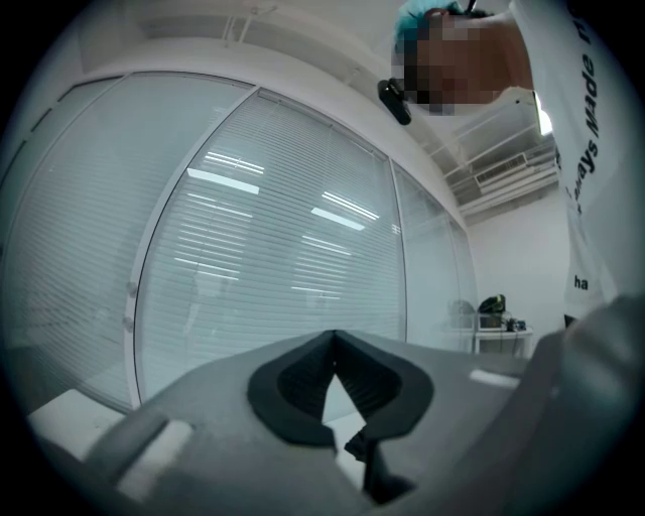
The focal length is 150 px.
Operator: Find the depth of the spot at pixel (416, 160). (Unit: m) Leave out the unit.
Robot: 1.78
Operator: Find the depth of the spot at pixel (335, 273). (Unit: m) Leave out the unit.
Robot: 0.70
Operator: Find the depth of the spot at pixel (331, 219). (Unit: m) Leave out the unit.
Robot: 0.77
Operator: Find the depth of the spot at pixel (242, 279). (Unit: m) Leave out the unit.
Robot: 0.50
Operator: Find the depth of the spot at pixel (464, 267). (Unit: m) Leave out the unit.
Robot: 1.79
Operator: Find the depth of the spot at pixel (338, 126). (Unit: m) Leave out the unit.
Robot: 1.04
